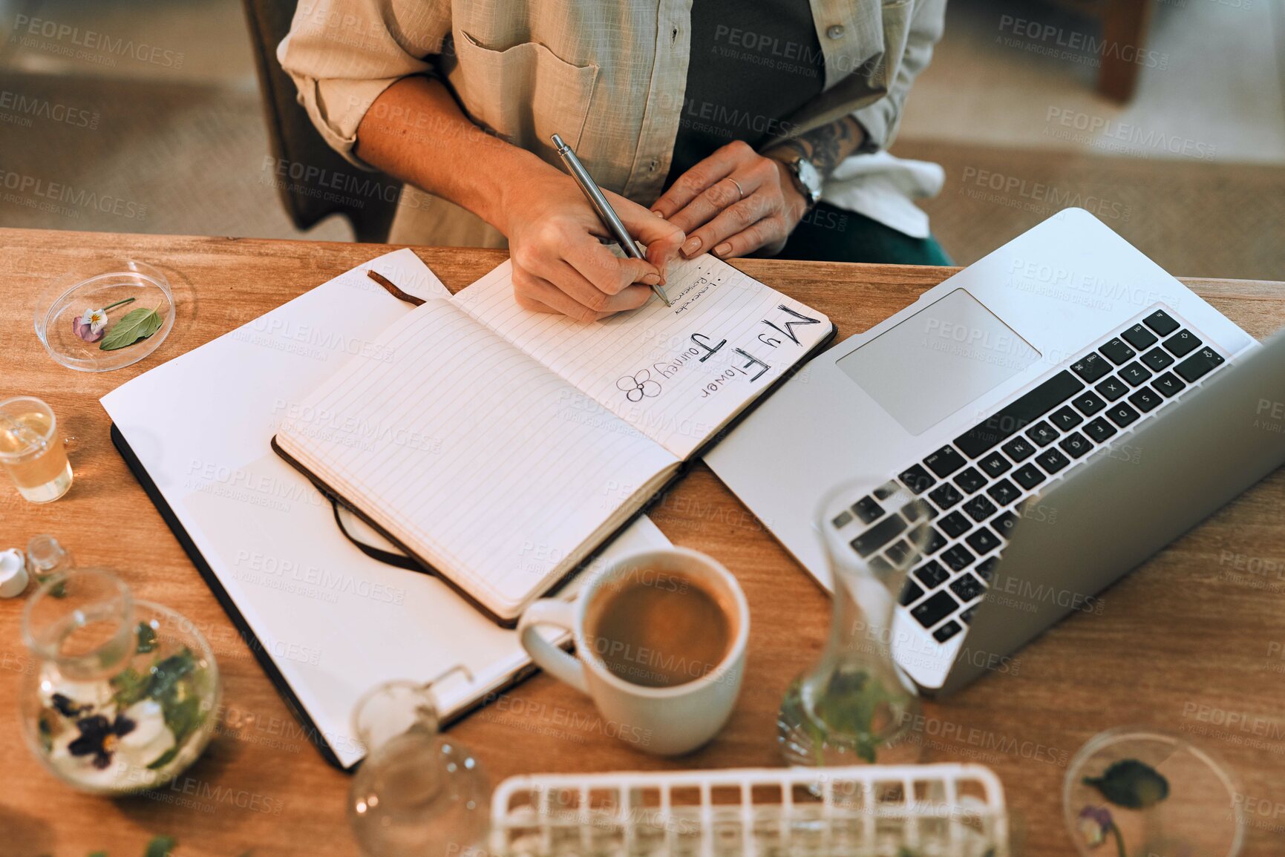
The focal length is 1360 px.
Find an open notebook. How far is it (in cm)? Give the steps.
Pixel: (539, 421)
Opposite edges: (327, 491), (831, 325)
Apparent size = sqrt((831 - 327)**2 + (491 - 325)**2) = 531 px
Actual size ~ 28.0 cm
Distance from the camera = focal length * actual size / apparent size = 1360 * 28.0 / 531 = 71.7 cm
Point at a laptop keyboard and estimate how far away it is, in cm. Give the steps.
Pixel: (1021, 463)
Opposite edges: (874, 563), (1186, 328)
Apparent size = sqrt((1186 - 874)**2 + (563 - 328)**2) = 391 px
Actual size ~ 20.2 cm
Distance from the camera = focal length * actual size / apparent size = 1360 * 20.2 / 391 = 70.3 cm
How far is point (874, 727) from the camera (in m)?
0.600
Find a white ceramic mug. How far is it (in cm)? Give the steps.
Pixel: (641, 702)
Opposite edges: (531, 607), (736, 694)
Apparent size = sqrt((736 - 531)**2 + (694 - 607)**2) = 223 px
Actual size ~ 9.7 cm
Distance from the camera = focal length * actual size / apparent size = 1360 * 9.7 / 223 = 59.2 cm
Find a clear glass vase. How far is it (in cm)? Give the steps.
Pixel: (860, 634)
Opposite edges: (842, 762), (880, 479)
Apparent size = sqrt((880 - 842)**2 + (762 - 479)**2) = 286 px
Actual size ~ 12.7 cm
Distance from the camera = focal length * actual size / apparent size = 1360 * 12.7 / 286 = 60.4 cm
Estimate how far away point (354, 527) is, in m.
0.690
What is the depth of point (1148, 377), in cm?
72.8
